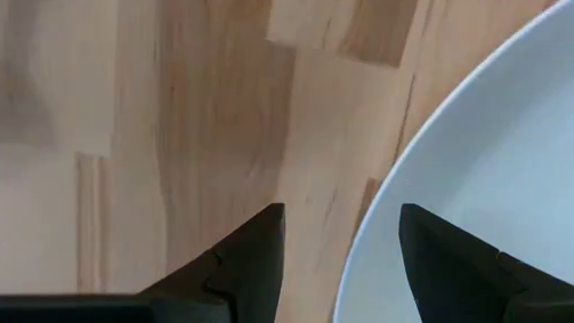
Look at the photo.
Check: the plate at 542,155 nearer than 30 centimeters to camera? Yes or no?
yes
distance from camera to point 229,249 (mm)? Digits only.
75
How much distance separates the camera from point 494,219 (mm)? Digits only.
138
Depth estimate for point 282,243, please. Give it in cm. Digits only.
9.5
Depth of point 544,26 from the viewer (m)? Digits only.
0.111
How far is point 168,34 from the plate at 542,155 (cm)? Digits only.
13.7
